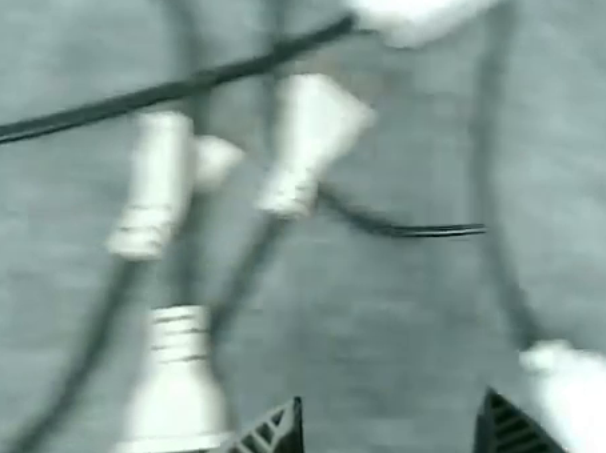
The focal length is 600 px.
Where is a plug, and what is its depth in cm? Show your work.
Position in the image: (178, 412)
Edges: (167, 310), (175, 452)
Size in pixels = √((175 − 167)² + (452 − 310)²) = 142 px
Actual size ≈ 3.4 cm
Depth = focal length × actual size / size in pixels = 600 × 3.4 / 142 = 14.4 cm
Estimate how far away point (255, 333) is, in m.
0.150
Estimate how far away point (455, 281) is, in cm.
15.8
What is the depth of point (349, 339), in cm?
15.4
